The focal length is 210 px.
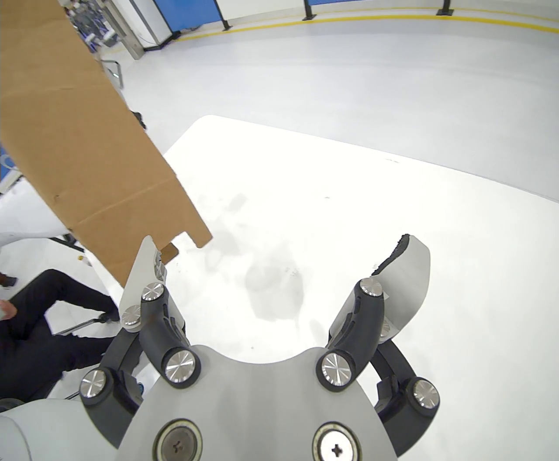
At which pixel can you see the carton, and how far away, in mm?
(84, 148), 138 mm

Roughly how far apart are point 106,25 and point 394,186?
5.936 meters

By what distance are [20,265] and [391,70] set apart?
3.765 meters

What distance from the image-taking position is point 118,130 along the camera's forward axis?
0.153 metres

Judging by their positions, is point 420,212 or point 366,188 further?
point 366,188

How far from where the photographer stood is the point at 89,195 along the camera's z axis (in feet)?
0.493

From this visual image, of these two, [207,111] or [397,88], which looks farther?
[207,111]

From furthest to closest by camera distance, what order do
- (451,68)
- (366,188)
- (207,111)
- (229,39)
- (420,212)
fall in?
(229,39) → (207,111) → (451,68) → (366,188) → (420,212)

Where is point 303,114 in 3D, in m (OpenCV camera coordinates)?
(0.330, -0.896, 1.622)

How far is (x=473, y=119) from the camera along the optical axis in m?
1.094

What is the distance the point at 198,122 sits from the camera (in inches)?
29.26

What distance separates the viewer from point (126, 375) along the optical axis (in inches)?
2.98

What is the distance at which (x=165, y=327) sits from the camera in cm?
7.4

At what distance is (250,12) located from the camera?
8.752ft

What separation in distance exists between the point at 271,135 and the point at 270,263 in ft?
1.195

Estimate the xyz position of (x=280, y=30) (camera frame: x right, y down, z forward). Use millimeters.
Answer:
(247, -2476, 2479)

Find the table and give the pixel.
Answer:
(326, 183)

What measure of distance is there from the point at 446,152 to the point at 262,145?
46.40 inches

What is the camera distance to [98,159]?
0.480 ft
